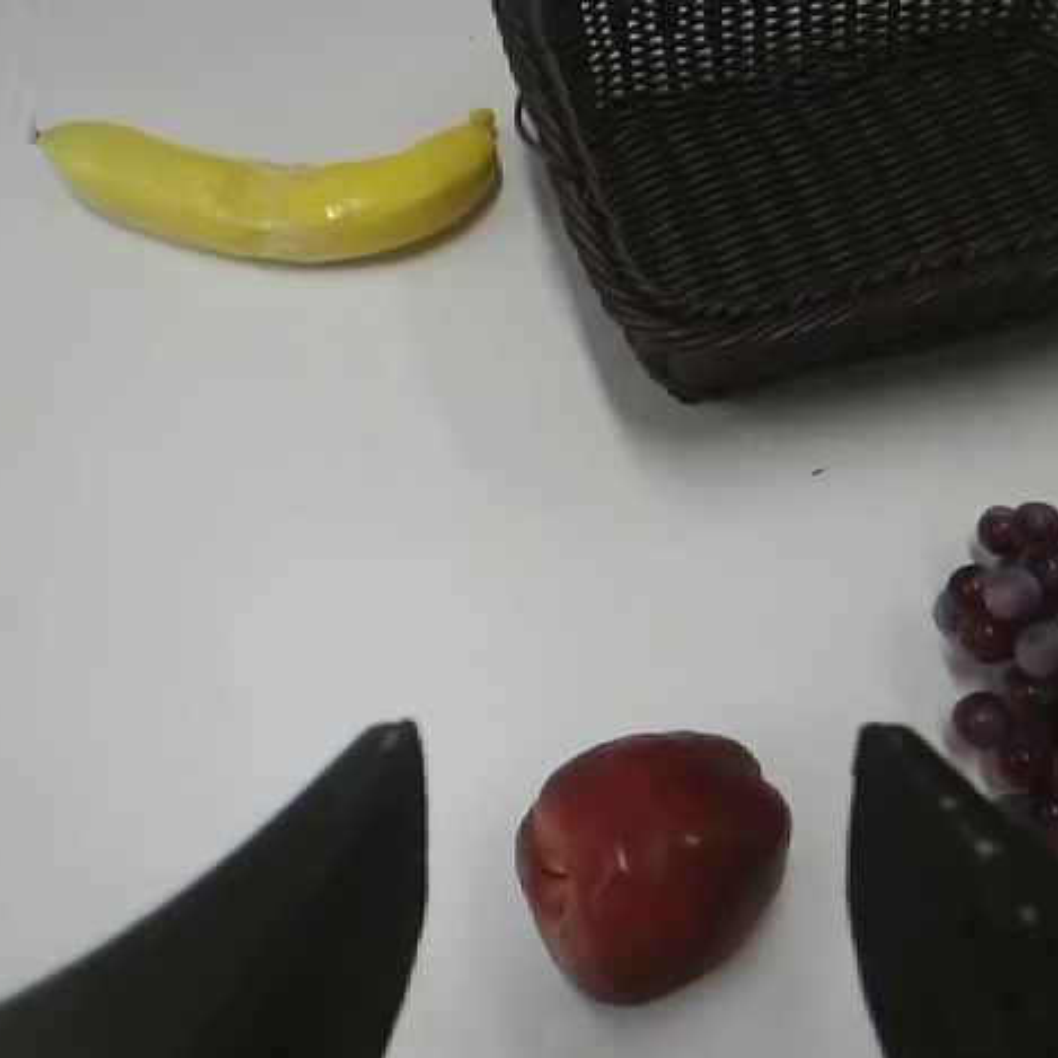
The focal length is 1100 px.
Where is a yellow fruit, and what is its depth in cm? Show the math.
Location: (190, 197)
Edges: (76, 196), (494, 184)
Span in the image = sqrt((494 - 76)**2 + (196 - 184)**2) = 418 px
Real span ~ 16.7 cm
Depth = focal length * real span / span in the image = 1100 * 16.7 / 418 = 43.9 cm
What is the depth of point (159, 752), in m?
0.390
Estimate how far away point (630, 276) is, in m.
0.359
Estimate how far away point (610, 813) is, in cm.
33.0
